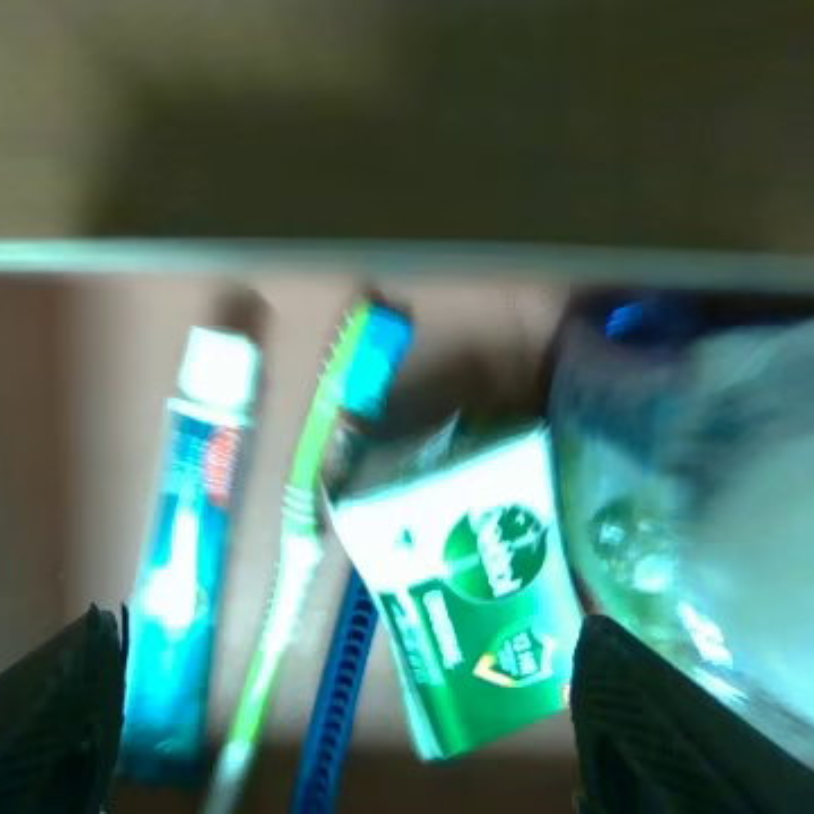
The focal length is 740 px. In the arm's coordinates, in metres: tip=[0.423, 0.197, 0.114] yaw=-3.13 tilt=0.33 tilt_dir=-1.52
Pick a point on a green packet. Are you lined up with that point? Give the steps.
Green packet: at (451, 539)
Spot straight below the gripper: (352, 497)
Gap right in the image ≈ 0.026 m
Gap up in the image ≈ -0.009 m
Image right, in the arm's axes = (cos(yaw), sin(yaw)) = (cos(-3.13), sin(-3.13)) = (-1.000, -0.012)
Image up, in the arm's axes = (-sin(yaw), cos(yaw)) = (0.012, -1.000)
Move = gap right × image right + gap up × image up = 0.026 × (-1.000, -0.012) + (-0.009) × (0.012, -1.000) = (-0.026, 0.009) m
Target = tip + move = (0.423, 0.197) + (-0.026, 0.009) = (0.397, 0.206) m
Length of the move = √((-0.026)² + 0.009²) = 0.028 m
Lined up (within 0.02 m)? 0.028 ≥ 0.02, so no
